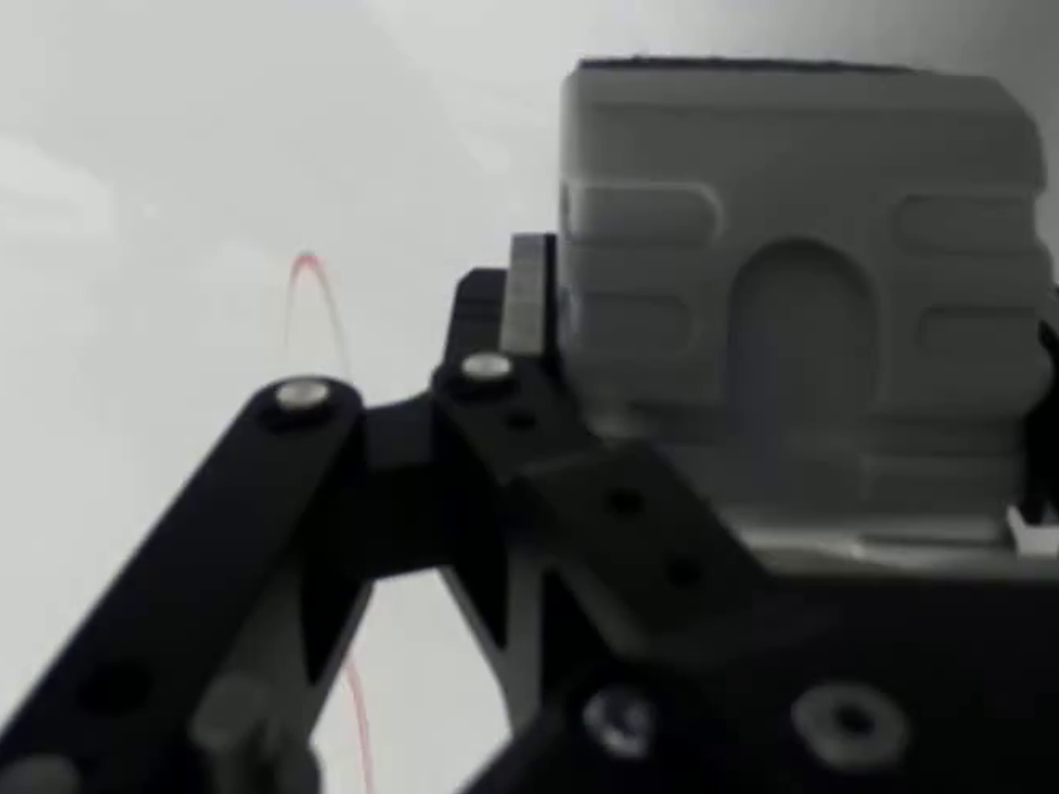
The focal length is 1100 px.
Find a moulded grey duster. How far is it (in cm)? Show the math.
Location: (801, 200)
Edge pixels: (553, 285), (1041, 316)
Size in the image = √((1041 - 553)² + (316 - 285)²) = 489 px
Actual size ≈ 6.0 cm
Depth = focal length × actual size / size in the image = 1100 × 6.0 / 489 = 13.5 cm
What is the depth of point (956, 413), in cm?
13.7
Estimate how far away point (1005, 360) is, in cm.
13.6
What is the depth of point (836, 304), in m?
0.138
